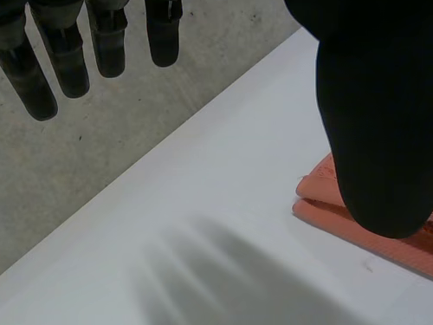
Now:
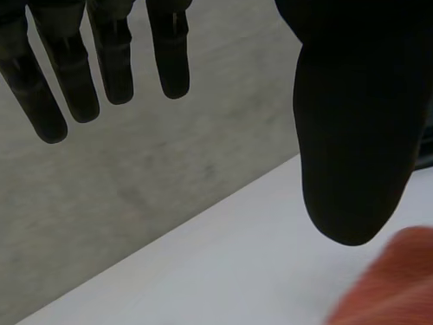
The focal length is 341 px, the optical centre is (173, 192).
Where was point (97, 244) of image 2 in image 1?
[153, 113]
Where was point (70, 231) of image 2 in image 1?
[125, 103]
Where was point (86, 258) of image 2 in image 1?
[145, 128]
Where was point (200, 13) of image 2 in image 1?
out of view
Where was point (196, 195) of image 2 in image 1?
[244, 49]
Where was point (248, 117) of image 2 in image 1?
out of view
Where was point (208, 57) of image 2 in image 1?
out of view
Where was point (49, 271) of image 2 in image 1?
[114, 145]
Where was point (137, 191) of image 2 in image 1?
[183, 52]
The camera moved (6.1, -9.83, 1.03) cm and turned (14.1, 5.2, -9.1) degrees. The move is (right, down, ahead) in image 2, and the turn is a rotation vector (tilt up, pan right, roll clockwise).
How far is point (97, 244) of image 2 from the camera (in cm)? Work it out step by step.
In image 1: (153, 113)
Lens distortion: small
Corrected for the turn = (153, 113) rotated by (-14.1, -5.2, 9.1) degrees = (129, 193)
Parallax in y = 193 - 244 = -51 px
Pixels from centre = 193 - 192 = 1 px
Depth = (focal length · move down - pixels from centre · move ahead) / parallax = (341 · (-9.83) - 1 · 1.03) / (-51) = (-3352.03 - 1.03) / (-51) = -3353.06 / (-51) = 65.7 cm
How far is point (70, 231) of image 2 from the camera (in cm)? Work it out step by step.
In image 1: (125, 103)
Lens distortion: small
Corrected for the turn = (125, 103) rotated by (-14.1, -5.2, 9.1) degrees = (103, 179)
Parallax in y = 179 - 231 = -52 px
Pixels from centre = 179 - 192 = -13 px
Depth = (focal length · move down - pixels from centre · move ahead) / parallax = (341 · (-9.83) - (-13) · 1.03) / (-52) = (-3352.03 - (-13.39)) / (-52) = -3338.64 / (-52) = 64.2 cm
